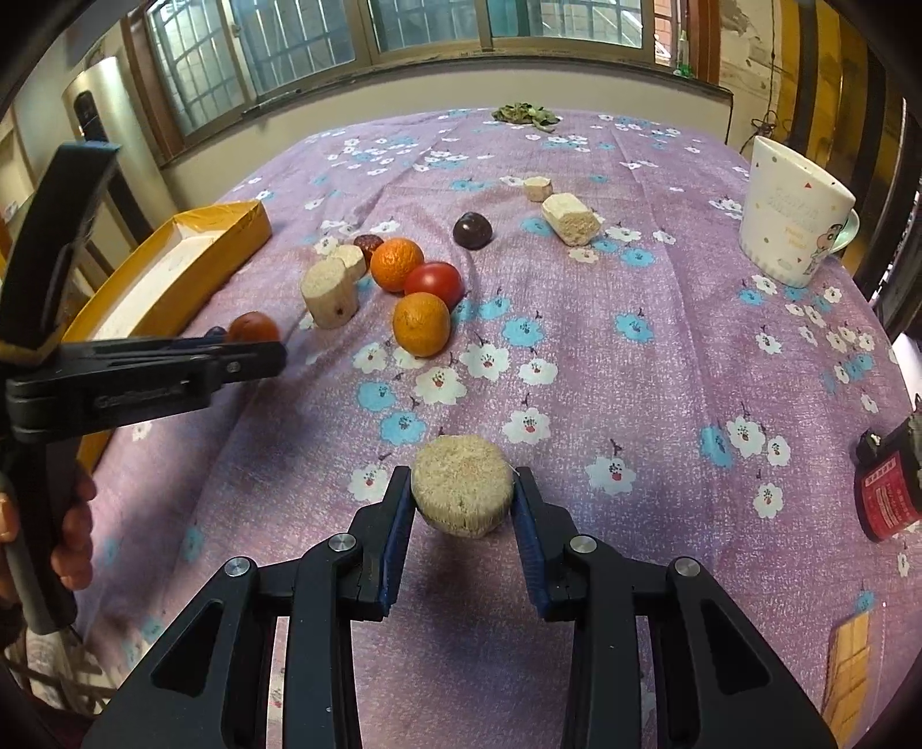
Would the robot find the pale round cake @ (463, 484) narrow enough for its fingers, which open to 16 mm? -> no
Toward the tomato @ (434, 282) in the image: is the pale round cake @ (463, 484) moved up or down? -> up
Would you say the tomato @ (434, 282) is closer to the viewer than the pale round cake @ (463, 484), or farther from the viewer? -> farther
